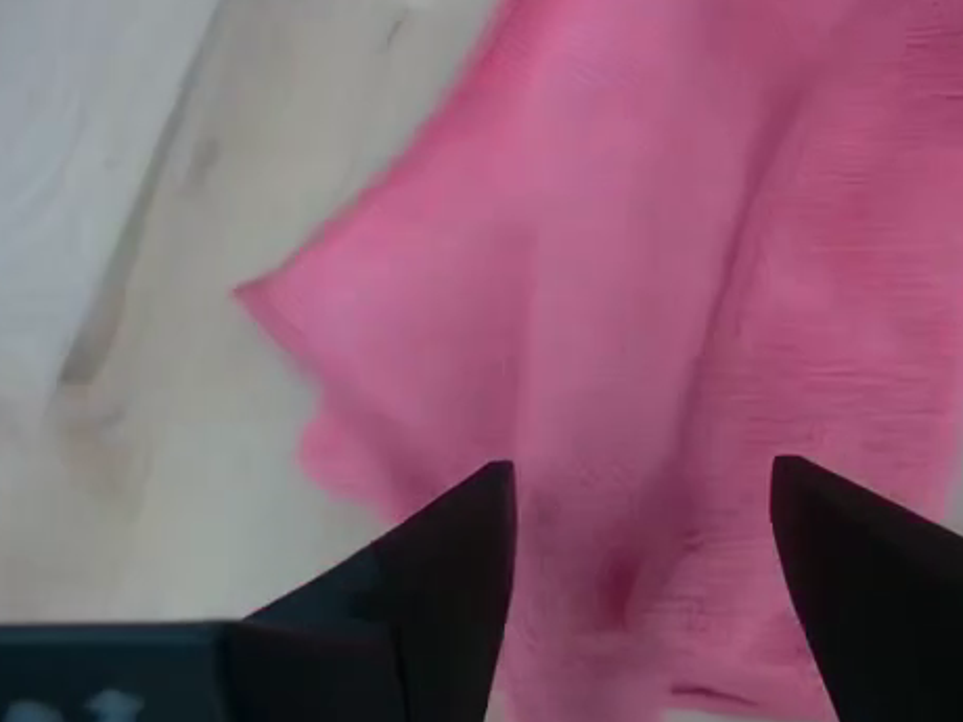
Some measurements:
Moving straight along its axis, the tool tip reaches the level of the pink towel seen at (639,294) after 5.5 cm.
